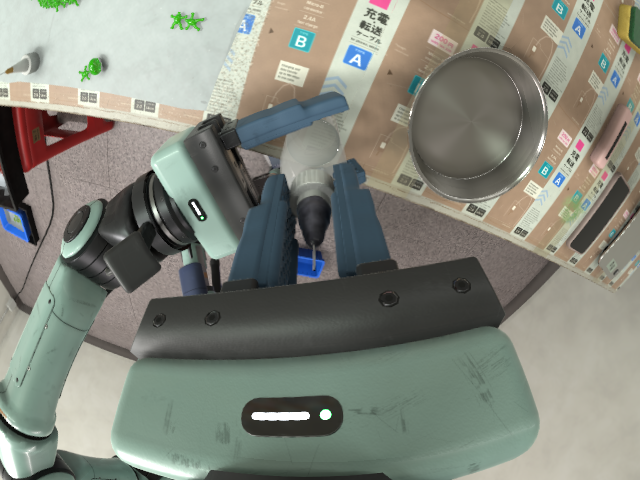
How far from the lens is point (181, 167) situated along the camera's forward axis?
160 millimetres

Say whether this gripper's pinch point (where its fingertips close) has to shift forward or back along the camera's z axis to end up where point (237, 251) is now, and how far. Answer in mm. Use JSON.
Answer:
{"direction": "back", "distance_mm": 51}

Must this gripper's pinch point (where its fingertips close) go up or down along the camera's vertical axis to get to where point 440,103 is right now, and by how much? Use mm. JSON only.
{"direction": "up", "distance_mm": 96}

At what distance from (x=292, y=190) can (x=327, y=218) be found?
2.5 centimetres

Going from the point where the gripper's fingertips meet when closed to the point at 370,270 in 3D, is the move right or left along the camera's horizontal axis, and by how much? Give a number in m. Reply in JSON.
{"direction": "right", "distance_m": 0.018}

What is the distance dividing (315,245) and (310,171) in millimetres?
46

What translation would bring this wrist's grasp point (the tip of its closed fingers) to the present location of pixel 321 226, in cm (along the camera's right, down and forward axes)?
(0.4, 2.1, -3.0)

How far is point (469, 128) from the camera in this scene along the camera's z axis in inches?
9.09

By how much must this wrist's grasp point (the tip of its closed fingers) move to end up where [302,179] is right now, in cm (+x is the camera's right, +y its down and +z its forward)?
(-0.5, -0.4, -1.3)

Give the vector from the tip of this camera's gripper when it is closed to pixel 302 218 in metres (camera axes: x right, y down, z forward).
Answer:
(-0.004, 0.017, -0.025)

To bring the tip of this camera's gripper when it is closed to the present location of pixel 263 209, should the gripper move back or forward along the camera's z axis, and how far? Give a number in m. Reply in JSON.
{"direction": "back", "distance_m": 0.034}

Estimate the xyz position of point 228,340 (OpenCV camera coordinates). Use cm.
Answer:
(-2.1, 2.3, 6.0)

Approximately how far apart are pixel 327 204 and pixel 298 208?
14mm

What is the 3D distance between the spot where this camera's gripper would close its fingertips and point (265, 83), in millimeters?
135

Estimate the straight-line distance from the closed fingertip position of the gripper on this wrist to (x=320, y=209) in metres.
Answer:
0.028

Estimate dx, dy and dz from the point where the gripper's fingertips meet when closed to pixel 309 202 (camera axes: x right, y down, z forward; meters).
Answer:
(-0.001, 0.009, -0.023)

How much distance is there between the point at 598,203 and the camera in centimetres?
28.6

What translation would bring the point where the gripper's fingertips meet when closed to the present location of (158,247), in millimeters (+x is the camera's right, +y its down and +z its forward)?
(-113, 32, 30)

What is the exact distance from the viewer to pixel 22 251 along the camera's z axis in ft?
4.219

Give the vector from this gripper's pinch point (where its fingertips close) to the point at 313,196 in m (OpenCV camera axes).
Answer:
(0.000, 0.006, -0.020)
